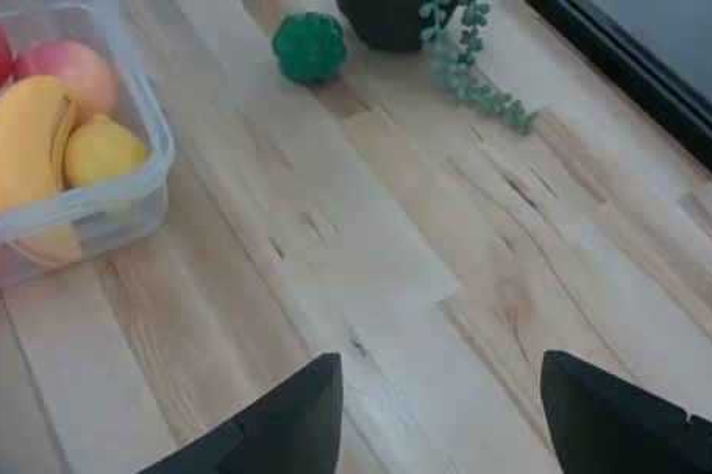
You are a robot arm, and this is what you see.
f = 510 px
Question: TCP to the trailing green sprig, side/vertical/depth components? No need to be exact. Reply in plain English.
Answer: The displacement from the fingertips to the trailing green sprig in the end-effector frame is 3 centimetres to the right, 8 centimetres up and 31 centimetres forward.

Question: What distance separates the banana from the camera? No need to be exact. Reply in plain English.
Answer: The estimated depth of the banana from the camera is 25 centimetres.

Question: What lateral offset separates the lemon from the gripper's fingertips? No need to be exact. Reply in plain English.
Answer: The side offset from the fingertips to the lemon works out to 16 centimetres to the left.

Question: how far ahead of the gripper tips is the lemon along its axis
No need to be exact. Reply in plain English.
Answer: The forward offset of the lemon from the gripper's fingertips along the approach axis is 18 centimetres.

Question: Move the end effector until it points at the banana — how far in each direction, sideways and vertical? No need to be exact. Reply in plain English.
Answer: Depth aside, aligning with the banana needs a move of 19 centimetres to the left and 5 centimetres up.

